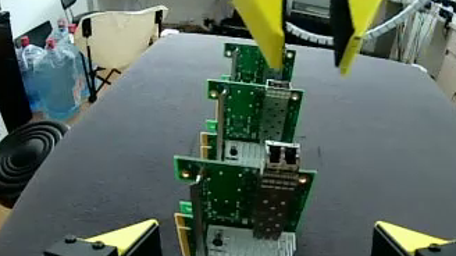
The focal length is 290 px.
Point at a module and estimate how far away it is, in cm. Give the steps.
Position in the image: (238, 223)
Opposite edges: (176, 158), (315, 175)
Size in the image = sqrt((315 - 176)**2 + (175 - 158)**2) = 140 px
Physical size ~ 6.6 cm
Depth = focal length * physical size / size in the image = 290 * 6.6 / 140 = 13.7 cm
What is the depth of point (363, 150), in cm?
39.5
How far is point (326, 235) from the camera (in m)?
0.273
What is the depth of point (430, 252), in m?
0.070
